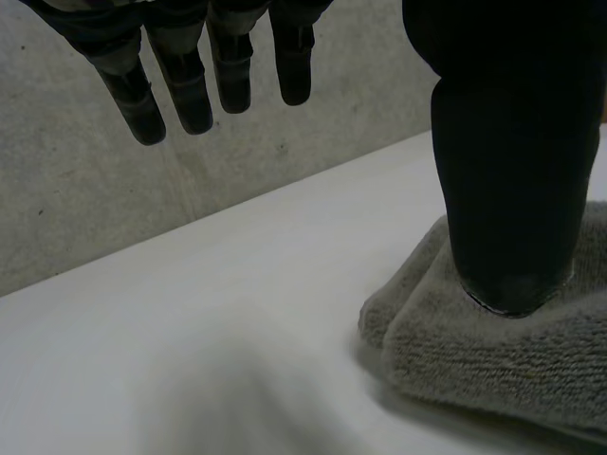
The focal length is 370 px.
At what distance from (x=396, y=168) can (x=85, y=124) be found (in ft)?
1.73

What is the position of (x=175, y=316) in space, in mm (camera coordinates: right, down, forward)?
(-129, 86, 374)

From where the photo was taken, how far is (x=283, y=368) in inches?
10.43

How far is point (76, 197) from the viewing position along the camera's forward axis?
577 millimetres

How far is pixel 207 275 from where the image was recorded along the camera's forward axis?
0.45m

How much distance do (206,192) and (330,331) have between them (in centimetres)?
46.3

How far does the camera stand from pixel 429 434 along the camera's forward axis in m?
0.20

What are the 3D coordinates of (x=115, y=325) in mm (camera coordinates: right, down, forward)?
(-197, 99, 386)

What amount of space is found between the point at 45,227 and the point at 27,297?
108mm

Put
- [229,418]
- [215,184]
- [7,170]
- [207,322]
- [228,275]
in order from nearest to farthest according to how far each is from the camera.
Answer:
1. [229,418]
2. [207,322]
3. [228,275]
4. [7,170]
5. [215,184]

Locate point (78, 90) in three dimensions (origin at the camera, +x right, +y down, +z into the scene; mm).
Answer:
(-337, -209, 550)

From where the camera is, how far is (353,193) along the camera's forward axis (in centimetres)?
61.3

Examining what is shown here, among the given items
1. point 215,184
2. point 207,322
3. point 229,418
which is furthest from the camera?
point 215,184

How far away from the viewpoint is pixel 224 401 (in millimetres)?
248

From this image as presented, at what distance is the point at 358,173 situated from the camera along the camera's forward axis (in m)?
0.72

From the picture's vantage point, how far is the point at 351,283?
351mm

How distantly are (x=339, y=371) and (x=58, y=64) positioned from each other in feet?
1.89

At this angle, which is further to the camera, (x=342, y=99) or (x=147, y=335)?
(x=342, y=99)

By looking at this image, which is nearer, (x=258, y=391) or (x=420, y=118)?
(x=258, y=391)

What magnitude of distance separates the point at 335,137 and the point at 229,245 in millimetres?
398

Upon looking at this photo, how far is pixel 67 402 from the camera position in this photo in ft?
0.95

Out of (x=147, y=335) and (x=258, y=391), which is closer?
(x=258, y=391)

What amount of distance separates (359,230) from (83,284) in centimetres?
39.1
